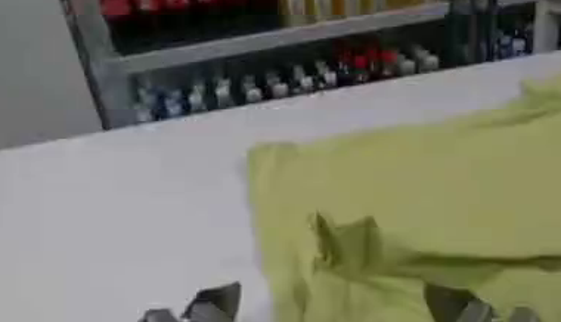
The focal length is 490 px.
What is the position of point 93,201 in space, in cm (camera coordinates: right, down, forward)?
(-16.2, 3.6, 43.3)

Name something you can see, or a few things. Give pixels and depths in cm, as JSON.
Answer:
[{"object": "shirt", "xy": [539, 194], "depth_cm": 33.2}]

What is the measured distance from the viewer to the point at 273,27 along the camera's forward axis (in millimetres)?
1256

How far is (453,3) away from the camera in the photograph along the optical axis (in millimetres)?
1257

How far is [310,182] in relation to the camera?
0.40m

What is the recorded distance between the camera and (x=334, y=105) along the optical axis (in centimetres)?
54.1

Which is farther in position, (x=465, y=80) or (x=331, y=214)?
(x=465, y=80)

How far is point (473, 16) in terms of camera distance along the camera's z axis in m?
1.21

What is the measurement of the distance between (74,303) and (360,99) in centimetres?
36.1

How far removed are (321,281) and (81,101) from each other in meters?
1.74

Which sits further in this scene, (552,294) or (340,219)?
(340,219)

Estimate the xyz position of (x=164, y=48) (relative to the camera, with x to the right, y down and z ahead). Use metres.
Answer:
(-0.284, -0.278, 1.225)

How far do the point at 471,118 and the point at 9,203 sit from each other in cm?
43.7

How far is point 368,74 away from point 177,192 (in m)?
1.00

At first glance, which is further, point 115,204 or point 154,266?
point 115,204

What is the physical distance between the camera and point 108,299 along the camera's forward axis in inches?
12.13

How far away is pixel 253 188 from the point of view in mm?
407

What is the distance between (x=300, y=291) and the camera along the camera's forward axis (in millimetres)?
286
